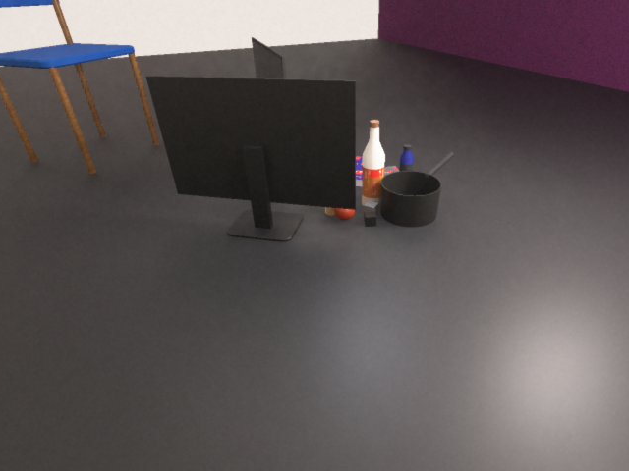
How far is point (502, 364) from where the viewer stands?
2.596 ft

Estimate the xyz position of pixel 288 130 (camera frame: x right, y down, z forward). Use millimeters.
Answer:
(-71, -297, 1111)

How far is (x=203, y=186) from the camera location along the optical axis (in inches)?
51.08

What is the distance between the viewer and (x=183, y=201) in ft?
4.933

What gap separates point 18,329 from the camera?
3.211 feet

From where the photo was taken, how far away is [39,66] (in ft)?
5.048

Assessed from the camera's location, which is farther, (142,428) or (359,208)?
(359,208)

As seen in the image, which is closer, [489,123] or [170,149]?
[170,149]

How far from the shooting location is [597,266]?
103.7cm

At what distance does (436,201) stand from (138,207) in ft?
3.514

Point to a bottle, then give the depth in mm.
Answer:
(372, 166), 1297 mm

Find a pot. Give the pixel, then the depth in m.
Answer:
[412, 206], 1.219 m

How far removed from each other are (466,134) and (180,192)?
1.457 meters

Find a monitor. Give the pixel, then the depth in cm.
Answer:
[260,144], 115.8 cm

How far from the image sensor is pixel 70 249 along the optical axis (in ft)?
4.146

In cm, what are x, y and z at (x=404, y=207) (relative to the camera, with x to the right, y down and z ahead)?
(28.9, -9.1, 122.8)

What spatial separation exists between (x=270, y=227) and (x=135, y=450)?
0.727 meters

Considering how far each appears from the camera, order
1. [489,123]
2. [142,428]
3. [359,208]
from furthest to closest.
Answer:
[489,123] > [359,208] > [142,428]

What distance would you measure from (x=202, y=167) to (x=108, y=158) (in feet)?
3.055

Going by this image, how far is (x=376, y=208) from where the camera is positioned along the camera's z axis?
1327 mm
